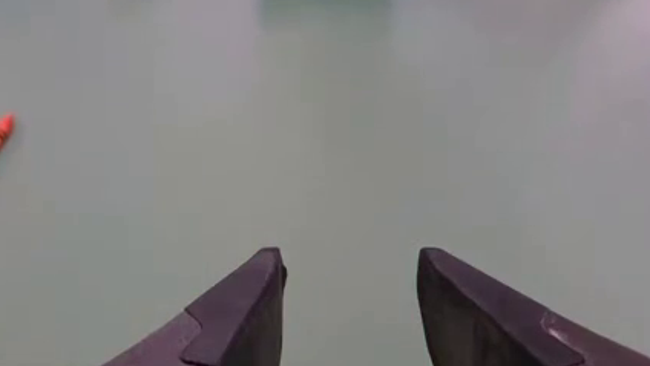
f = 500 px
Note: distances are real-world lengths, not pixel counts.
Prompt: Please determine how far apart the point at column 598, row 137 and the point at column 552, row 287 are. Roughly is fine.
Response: Around 140 mm

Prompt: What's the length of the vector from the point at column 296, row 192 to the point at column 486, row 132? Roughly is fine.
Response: Around 142 mm

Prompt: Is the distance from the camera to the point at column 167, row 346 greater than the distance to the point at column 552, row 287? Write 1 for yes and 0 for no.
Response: 0

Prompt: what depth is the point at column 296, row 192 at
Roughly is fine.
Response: Around 300 mm

